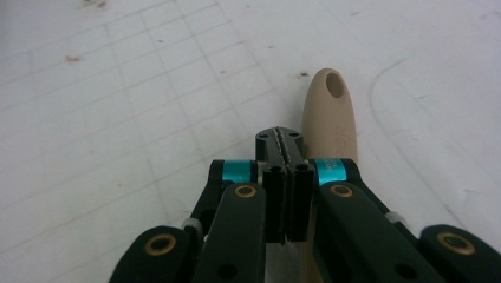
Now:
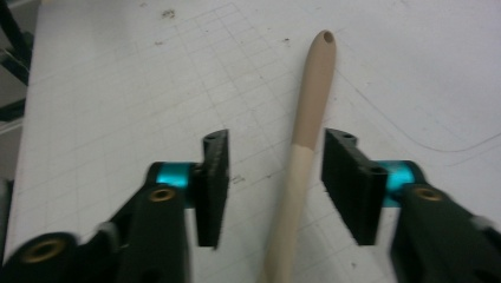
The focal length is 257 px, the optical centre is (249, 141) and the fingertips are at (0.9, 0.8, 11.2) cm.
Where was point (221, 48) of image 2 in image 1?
[186, 83]
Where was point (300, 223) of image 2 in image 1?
out of view
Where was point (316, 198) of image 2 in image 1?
out of view
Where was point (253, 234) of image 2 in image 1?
out of view
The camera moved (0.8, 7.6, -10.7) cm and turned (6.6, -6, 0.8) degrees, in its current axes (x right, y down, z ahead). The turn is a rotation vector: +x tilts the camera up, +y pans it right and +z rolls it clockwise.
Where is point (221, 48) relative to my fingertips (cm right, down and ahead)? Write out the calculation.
Same point in image 1: (186, 83)
Lens distortion: small
With the camera's turn undone = (186, 83) rotated by (-6.6, 6, -0.8) degrees = (214, 115)
Disparity in y = 115 - 48 = 67 px
Pixels from centre = 115 - 141 = -26 px
Depth = (focal length * move down - pixels from centre * move ahead) / disparity = (257 * 7.6 - (-26) * (-10.7)) / 67 = (1953.2 - 278.2) / 67 = 1675 / 67 = 25.0 cm
Right of the camera = (x - centre x) * depth / focal length = (221 - 249) * 25.0 / 257 = -2.7 cm
Down from the camera = (y - centre y) * depth / focal length = (48 - 141) * 25.0 / 257 = -9.0 cm
Offset = (right, down, depth) - fingertips = (-2.7, -9.0, 25.0) - (0.9, 0.8, 11.2) = (-3.6, -9.8, 13.8) cm
Is that point where the fingertips would close? no
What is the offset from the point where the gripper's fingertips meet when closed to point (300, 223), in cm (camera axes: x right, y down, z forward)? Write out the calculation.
Same point in image 1: out of view, so can't triangulate
Estimated depth: about 14.9 cm
Right of the camera = (x - centre x) * depth / focal length = (300 - 249) * 14.9 / 257 = 3.0 cm
Down from the camera = (y - centre y) * depth / focal length = (223 - 141) * 14.9 / 257 = 4.8 cm
Offset = (right, down, depth) - fingertips = (3.0, 4.8, 14.9) - (0.9, 0.8, 11.2) = (2.1, 4.0, 3.7) cm
Is that point where the fingertips would close? no
